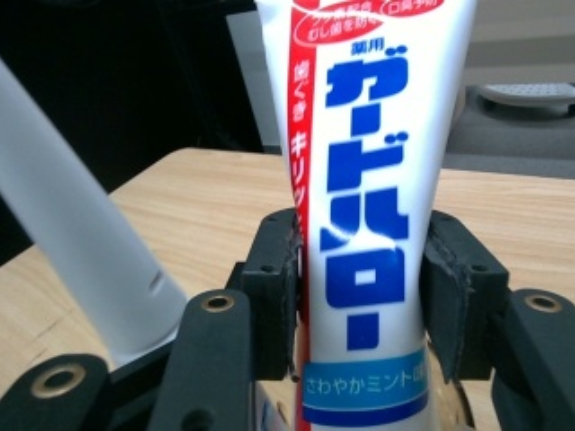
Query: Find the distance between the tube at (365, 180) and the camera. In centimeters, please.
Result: 8 cm
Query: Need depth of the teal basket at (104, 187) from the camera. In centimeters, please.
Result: I can't answer that: there isn't a teal basket in the photo.
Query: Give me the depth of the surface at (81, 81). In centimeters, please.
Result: 121 cm
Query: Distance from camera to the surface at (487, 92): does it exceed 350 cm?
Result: No
